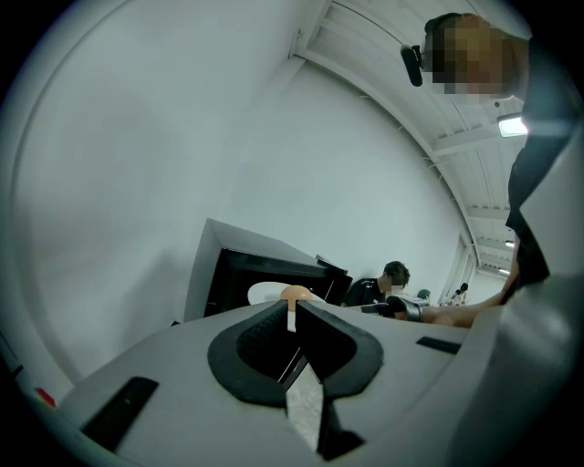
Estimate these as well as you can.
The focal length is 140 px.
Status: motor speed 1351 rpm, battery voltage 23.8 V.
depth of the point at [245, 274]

It's about 0.242 m away.

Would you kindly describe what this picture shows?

This is a fisheye view from a gripper over a pale surface in a white-walled room, with a person standing close on the right and another dark-haired person further back.

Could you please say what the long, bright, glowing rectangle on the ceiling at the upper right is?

It is a ceiling light.

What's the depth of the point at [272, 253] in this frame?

Depth: 0.321 m.

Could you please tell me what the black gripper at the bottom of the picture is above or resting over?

The black gripper is over a pale, light-coloured surface.

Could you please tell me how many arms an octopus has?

Eight arms.

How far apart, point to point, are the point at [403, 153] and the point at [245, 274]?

Best guess: 1.918 m.

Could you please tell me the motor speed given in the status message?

The motor speed is 1351 rpm.

